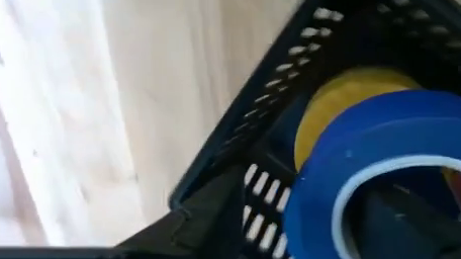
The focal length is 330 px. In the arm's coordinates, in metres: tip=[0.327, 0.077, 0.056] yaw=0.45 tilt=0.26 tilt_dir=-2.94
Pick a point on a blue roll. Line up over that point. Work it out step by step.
Blue roll: pixel (408, 128)
Going straight down, the gripper lands at: (296, 188)
Gap right in the picture ~ 0.028 m
Gap up in the picture ~ 0.029 m
Picture right, in the arm's axes = (cos(yaw), sin(yaw)) = (cos(0.45), sin(0.45)) = (0.900, 0.435)
Picture up, in the arm's axes = (-sin(yaw), cos(yaw)) = (-0.435, 0.900)
Move = gap right * picture right + gap up * picture up = 0.028 * (0.900, 0.435) + 0.029 * (-0.435, 0.900) = (0.013, 0.038) m
New position = tip + move = (0.327, 0.077) + (0.013, 0.038) = (0.340, 0.115) m
Distance to move = sqrt(0.013**2 + 0.038**2) = 0.040 m
Lined up before moving (within 0.02 m)? 0.040 >= 0.02, so no
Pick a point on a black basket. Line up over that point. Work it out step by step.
Black basket: pixel (375, 18)
Going straight down, the gripper lands at: (296, 188)
Gap right in the picture ~ 0.022 m
Gap up in the picture ~ 0.056 m
Picture right, in the arm's axes = (cos(yaw), sin(yaw)) = (cos(0.45), sin(0.45)) = (0.900, 0.435)
Picture up, in the arm's axes = (-sin(yaw), cos(yaw)) = (-0.435, 0.900)
Move = gap right * picture right + gap up * picture up = 0.022 * (0.900, 0.435) + 0.056 * (-0.435, 0.900) = (-0.005, 0.060) m
New position = tip + move = (0.327, 0.077) + (-0.005, 0.060) = (0.322, 0.137) m
Distance to move = sqrt((-0.005)**2 + 0.060**2) = 0.060 m
Lined up before moving (within 0.02 m)? 0.060 >= 0.02, so no
